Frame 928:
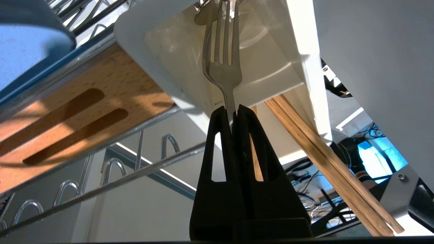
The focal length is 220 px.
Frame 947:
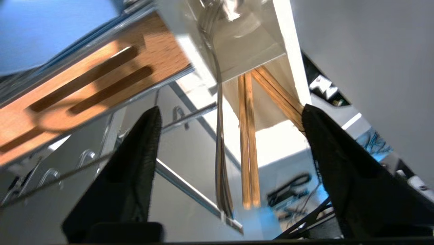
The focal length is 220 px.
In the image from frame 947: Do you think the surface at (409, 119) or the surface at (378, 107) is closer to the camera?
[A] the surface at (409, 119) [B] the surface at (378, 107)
[A] the surface at (409, 119)
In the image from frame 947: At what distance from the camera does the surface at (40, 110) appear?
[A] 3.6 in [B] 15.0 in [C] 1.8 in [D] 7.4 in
[D] 7.4 in
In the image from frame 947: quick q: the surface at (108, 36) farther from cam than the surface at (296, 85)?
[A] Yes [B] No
[B] No
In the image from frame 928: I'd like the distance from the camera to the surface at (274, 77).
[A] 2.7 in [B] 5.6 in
[B] 5.6 in
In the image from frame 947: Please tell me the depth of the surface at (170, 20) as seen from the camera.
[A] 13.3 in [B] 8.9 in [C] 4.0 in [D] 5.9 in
[D] 5.9 in
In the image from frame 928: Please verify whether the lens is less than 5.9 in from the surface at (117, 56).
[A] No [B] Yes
[B] Yes
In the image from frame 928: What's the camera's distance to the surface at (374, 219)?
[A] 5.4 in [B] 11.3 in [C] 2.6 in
[A] 5.4 in
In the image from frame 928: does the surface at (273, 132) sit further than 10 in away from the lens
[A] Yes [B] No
[B] No
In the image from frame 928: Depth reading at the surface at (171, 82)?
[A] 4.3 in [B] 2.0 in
[A] 4.3 in
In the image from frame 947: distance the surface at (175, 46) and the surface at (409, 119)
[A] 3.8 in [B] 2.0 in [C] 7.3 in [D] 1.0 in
[C] 7.3 in
